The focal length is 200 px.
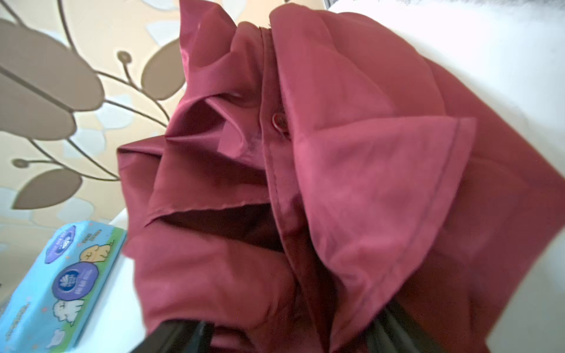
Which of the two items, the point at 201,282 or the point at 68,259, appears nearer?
the point at 201,282

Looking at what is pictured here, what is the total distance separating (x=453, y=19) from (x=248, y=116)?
230 mm

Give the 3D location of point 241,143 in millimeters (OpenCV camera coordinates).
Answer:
(-25, -14, 106)

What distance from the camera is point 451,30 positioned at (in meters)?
0.186

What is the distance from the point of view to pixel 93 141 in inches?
14.12

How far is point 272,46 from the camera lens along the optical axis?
11.6cm

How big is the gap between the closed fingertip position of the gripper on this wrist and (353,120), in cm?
7.6

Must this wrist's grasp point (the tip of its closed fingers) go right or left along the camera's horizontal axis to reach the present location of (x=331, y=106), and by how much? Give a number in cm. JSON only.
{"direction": "right", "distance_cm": 2.0}

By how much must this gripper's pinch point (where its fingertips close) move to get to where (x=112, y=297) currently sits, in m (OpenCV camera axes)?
(-0.216, 0.095, 0.150)

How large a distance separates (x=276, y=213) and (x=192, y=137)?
0.078 m

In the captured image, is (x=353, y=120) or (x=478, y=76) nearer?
(x=353, y=120)

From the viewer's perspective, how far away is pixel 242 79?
0.354 ft

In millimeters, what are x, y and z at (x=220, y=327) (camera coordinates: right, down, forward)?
(-25, 53, 73)

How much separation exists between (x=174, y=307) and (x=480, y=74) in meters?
0.234

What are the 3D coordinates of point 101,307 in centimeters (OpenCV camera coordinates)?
(-23.1, 15.7, 24.6)

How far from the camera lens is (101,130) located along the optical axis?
0.357 metres

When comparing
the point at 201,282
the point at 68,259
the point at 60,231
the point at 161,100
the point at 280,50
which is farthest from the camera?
the point at 161,100

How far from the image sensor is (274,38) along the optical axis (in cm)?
11.0

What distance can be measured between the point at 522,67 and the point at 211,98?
21.2cm

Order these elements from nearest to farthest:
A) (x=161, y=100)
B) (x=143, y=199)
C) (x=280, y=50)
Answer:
(x=280, y=50) < (x=143, y=199) < (x=161, y=100)

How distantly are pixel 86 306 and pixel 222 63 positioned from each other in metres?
0.334

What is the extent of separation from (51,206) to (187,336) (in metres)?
0.533

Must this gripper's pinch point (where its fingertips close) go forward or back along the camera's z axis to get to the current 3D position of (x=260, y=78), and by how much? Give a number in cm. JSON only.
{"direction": "forward", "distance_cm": 2.0}

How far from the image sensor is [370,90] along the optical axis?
0.285 feet

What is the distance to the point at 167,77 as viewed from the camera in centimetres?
36.1

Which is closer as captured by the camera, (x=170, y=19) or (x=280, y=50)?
(x=280, y=50)

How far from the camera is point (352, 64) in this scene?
9.9cm
